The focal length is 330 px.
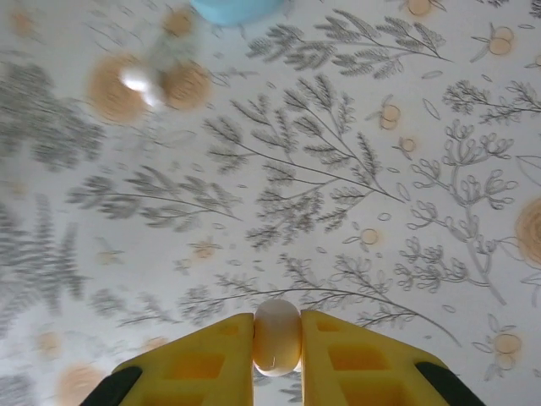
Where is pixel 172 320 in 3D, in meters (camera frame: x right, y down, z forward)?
(-0.062, 0.072, 0.200)

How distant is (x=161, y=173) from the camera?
0.653 feet

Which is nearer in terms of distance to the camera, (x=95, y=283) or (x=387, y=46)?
(x=387, y=46)

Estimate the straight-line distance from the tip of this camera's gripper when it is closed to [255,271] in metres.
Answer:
0.101

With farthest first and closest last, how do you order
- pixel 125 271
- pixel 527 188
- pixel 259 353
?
pixel 125 271 → pixel 527 188 → pixel 259 353

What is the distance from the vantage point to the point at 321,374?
0.060 meters

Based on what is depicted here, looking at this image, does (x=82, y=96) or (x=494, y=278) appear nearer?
(x=494, y=278)

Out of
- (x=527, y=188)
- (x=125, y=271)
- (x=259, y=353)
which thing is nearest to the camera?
(x=259, y=353)

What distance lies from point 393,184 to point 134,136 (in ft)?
0.509

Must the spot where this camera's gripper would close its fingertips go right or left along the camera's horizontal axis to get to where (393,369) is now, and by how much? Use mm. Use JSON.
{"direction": "right", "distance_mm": 21}

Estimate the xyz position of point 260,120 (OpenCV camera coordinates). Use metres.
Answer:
(-0.007, -0.048, 0.191)

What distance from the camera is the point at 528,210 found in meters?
0.176

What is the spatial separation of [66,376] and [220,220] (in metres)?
0.144

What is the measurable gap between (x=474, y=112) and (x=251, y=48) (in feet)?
0.425

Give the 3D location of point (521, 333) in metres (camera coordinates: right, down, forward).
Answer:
(0.136, 0.071, 0.178)

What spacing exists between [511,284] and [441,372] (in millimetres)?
155

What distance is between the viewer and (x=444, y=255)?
181 millimetres

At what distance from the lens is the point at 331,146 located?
0.187 metres

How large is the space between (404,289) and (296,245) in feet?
0.214

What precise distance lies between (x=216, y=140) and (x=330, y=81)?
0.073 meters

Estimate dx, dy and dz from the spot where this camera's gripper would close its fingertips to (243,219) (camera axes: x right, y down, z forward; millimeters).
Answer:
(-18, -26, 101)

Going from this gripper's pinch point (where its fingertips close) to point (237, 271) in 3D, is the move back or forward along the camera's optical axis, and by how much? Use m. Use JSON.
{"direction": "forward", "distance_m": 0.102}

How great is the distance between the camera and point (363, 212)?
0.186m

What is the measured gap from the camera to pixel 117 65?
20.1 cm

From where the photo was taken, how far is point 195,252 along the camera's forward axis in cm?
19.8

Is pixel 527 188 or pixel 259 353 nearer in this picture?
pixel 259 353

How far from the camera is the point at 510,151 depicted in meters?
0.176
